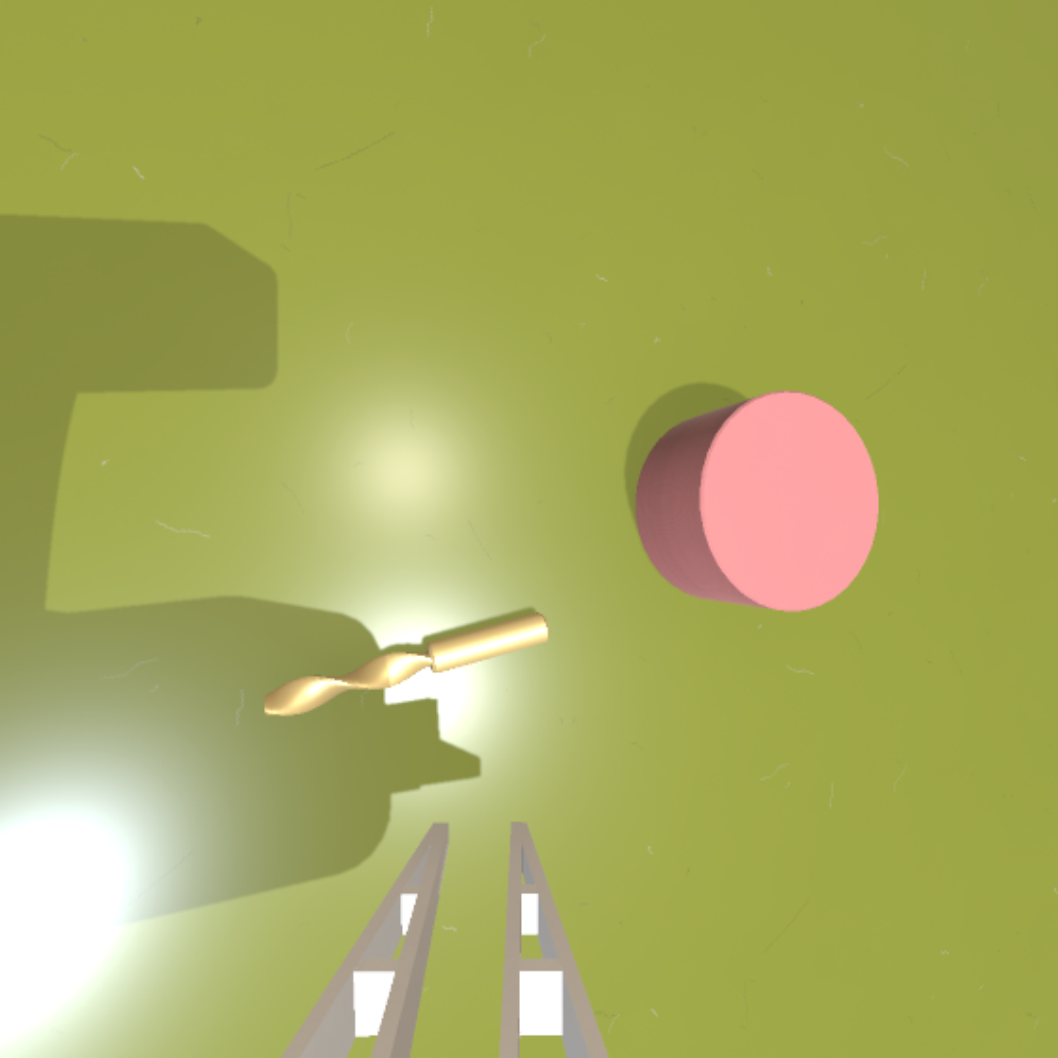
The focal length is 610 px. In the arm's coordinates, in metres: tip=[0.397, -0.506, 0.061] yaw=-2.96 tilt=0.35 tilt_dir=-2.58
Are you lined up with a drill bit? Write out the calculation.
Drill bit: at (410, 664)
Going straight down, the gripper lands at: (457, 791)
Gap right in the image: about -0.012 m
Gap up in the image: about 0.034 m
Image right, in the arm's axes = (cos(yaw), sin(yaw)) = (cos(-2.96), sin(-2.96)) = (-0.984, -0.181)
Image up, in the arm's axes = (-sin(yaw), cos(yaw)) = (0.181, -0.984)
Move = gap right * image right + gap up * image up = -0.012 * (-0.984, -0.181) + 0.034 * (0.181, -0.984) = (0.018, -0.031) m
New position = tip + move = (0.397, -0.506) + (0.018, -0.031) = (0.415, -0.537) m
Distance to move = sqrt(0.018^2 + (-0.031)^2) = 0.036 m
Lined up (within 0.02 m)? 0.036 >= 0.02, so no
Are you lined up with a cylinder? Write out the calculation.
Cylinder: at (760, 503)
Going straight down, the gripper lands at: (457, 791)
Gap right in the image: about 0.066 m
Gap up in the image: about 0.070 m
Image right, in the arm's axes = (cos(yaw), sin(yaw)) = (cos(-2.96), sin(-2.96)) = (-0.984, -0.181)
Image up, in the arm's axes = (-sin(yaw), cos(yaw)) = (0.181, -0.984)
Move = gap right * image right + gap up * image up = 0.066 * (-0.984, -0.181) + 0.070 * (0.181, -0.984) = (-0.052, -0.081) m
New position = tip + move = (0.397, -0.506) + (-0.052, -0.081) = (0.345, -0.587) m
Distance to move = sqrt((-0.052)^2 + (-0.081)^2) = 0.096 m
Lined up (within 0.02 m)? 0.096 >= 0.02, so no
